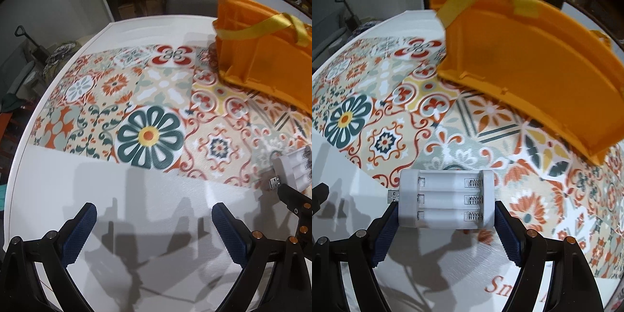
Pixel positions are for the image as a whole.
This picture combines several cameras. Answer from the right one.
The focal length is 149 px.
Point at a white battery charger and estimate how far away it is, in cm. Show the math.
Pixel: (446, 201)
Opposite edges: (398, 199), (495, 200)
Size in pixels = sqrt((495 - 398)^2 + (200 - 199)^2) = 97 px
Physical size: about 7.2 cm
Depth = focal length * physical size / size in pixels = 149 * 7.2 / 97 = 11.1 cm
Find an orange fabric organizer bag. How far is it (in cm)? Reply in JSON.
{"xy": [535, 69], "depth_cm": 10.6}
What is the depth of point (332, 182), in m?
0.152
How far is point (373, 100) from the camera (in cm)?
18.4
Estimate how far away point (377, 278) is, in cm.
11.9
